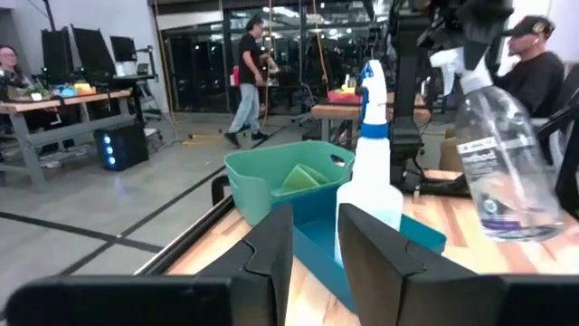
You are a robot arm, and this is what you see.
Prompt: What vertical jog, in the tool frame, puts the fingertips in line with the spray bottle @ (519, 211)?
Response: Shift 4.5 in down.

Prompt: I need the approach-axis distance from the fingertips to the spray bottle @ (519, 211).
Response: Roughly 8.4 in ahead of the tips.

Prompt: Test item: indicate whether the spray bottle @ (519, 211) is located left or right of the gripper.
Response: Easy: right.

